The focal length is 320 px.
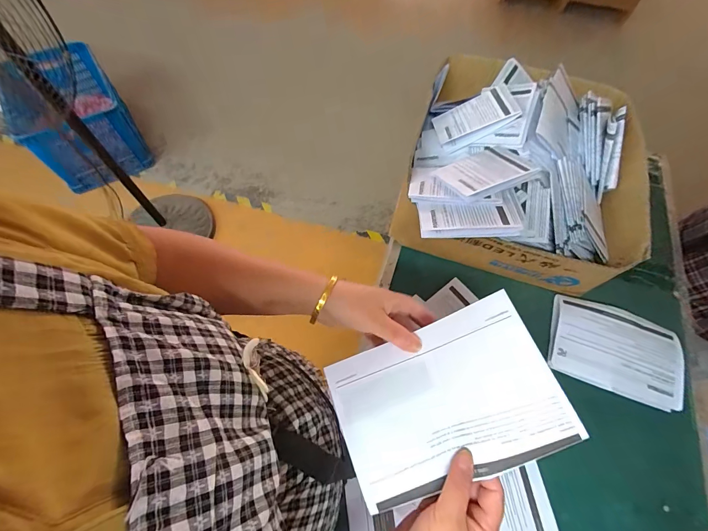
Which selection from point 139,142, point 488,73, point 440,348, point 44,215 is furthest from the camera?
point 139,142

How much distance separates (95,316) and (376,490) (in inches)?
10.98

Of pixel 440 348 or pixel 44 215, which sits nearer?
pixel 44 215

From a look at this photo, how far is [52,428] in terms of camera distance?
14.0 centimetres

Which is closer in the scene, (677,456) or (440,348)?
(440,348)

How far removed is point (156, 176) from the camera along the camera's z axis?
1675 mm

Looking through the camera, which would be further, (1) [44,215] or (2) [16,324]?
(1) [44,215]

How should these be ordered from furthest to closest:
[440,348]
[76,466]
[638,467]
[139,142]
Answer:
[139,142], [638,467], [440,348], [76,466]

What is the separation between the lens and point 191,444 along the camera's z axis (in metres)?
0.177

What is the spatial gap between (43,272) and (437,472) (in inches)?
13.44

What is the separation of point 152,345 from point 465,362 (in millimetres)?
271

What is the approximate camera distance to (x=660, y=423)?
21.24 inches

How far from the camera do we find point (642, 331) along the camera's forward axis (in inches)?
23.23

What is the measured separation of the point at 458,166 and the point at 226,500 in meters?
0.570

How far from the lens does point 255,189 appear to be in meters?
1.660

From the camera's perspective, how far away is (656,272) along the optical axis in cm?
66.5

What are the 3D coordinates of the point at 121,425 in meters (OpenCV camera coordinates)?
(-0.113, 0.078, 0.158)

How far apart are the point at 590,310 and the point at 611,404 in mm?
164

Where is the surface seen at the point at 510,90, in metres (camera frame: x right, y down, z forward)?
(0.307, -0.343, 0.634)

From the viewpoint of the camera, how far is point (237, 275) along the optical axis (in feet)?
1.127

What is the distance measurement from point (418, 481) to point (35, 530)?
11.09 inches

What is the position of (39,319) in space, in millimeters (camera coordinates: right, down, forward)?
(-155, 27, 160)

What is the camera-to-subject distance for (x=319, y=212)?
5.482 feet
